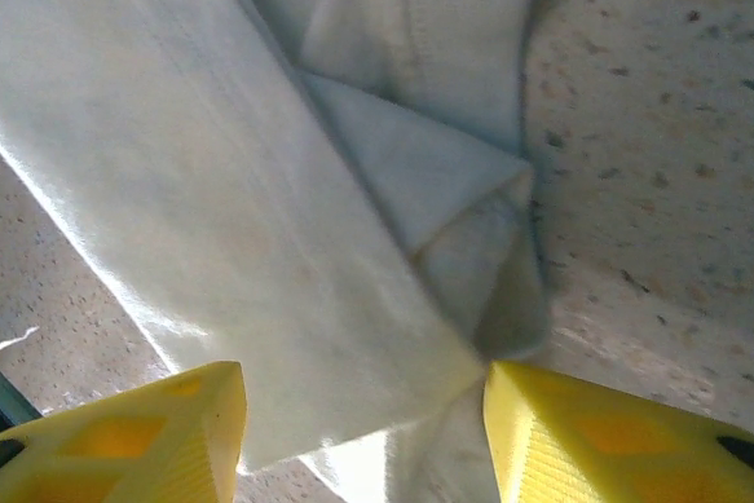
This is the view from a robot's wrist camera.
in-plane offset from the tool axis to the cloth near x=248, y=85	left: 1.0 in, then up: 1.8 in
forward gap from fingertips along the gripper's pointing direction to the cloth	1.6 in
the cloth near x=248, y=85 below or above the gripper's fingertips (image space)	above
